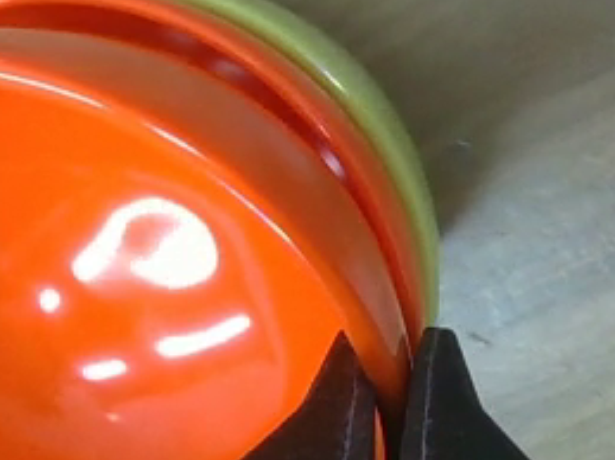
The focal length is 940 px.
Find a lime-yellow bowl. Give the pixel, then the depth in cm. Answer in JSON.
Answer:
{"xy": [366, 107], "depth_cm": 16.4}

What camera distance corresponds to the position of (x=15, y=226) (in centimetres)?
17.5

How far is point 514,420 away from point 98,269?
117 mm

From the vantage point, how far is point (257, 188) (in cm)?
11.2

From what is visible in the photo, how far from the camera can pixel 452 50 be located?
0.680ft

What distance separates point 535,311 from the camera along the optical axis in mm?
225

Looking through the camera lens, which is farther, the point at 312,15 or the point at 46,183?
the point at 312,15

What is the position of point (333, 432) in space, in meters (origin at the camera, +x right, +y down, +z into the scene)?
(0.003, 0.022, 0.100)

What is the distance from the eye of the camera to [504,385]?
236 mm

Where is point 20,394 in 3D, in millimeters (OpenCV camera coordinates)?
(-53, 31, 182)

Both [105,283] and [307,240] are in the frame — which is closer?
[307,240]

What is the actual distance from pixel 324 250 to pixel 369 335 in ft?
0.042

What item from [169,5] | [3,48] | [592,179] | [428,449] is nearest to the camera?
[428,449]

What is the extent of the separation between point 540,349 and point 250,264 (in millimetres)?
90

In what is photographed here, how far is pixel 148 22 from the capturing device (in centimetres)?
14.4

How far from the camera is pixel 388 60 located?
0.700 ft

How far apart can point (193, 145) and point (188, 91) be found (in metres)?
0.015

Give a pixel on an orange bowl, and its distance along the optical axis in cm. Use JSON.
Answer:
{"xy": [34, 280], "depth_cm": 18.0}

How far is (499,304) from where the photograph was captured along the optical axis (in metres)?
0.227
